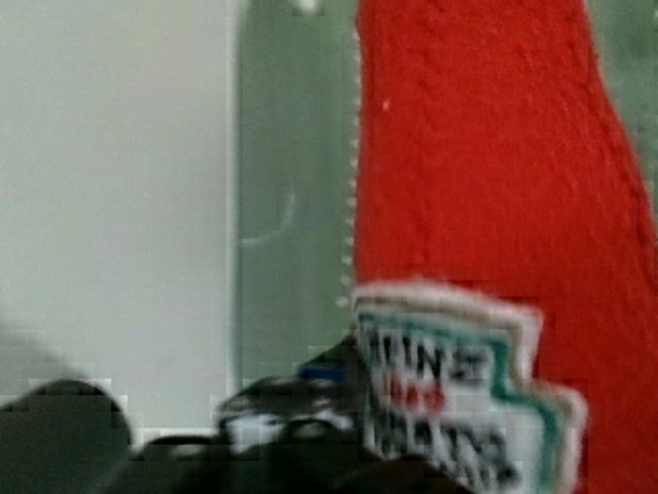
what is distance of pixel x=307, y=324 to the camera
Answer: 10.1 inches
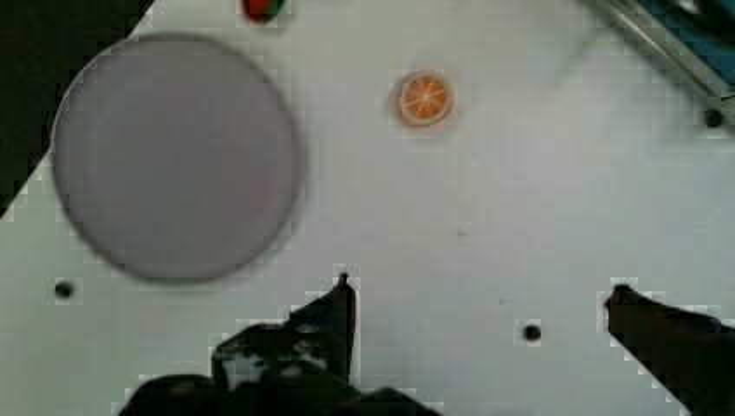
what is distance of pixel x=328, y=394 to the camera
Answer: 3.6 inches
